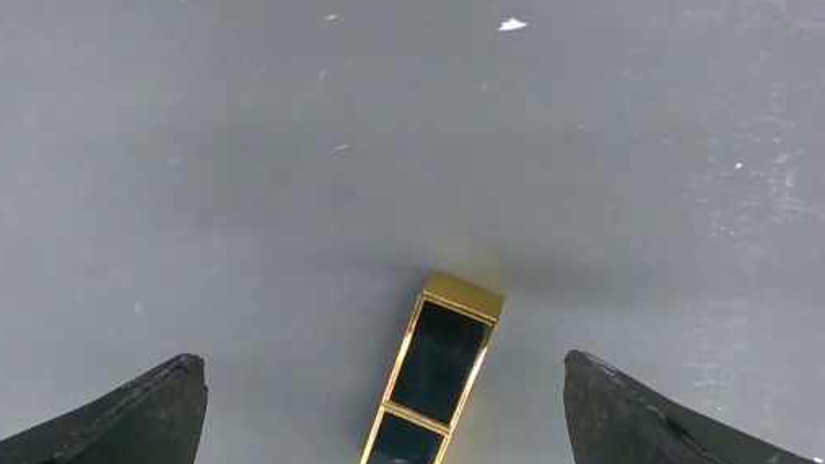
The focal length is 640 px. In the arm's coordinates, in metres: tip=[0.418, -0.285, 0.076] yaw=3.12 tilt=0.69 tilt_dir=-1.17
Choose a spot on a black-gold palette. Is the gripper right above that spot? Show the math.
Black-gold palette: pixel (454, 319)
Spot straight below the gripper: (419, 331)
Offset right in the picture: about 0.010 m
Offset up in the picture: about 0.004 m
Picture right, in the arm's axes = (cos(yaw), sin(yaw)) = (cos(3.12), sin(3.12)) = (-1.000, 0.022)
Picture up, in the arm's axes = (-sin(yaw), cos(yaw)) = (-0.022, -1.000)
Move = offset right * picture right + offset up * picture up = 0.010 * (-1.000, 0.022) + 0.004 * (-0.022, -1.000) = (-0.010, -0.004) m
Target = tip + move = (0.418, -0.285) + (-0.010, -0.004) = (0.408, -0.289) m
Length of the move = sqrt((-0.010)^2 + (-0.004)^2) = 0.011 m
Lined up (within 0.02 m)? 0.011 < 0.02, so yes
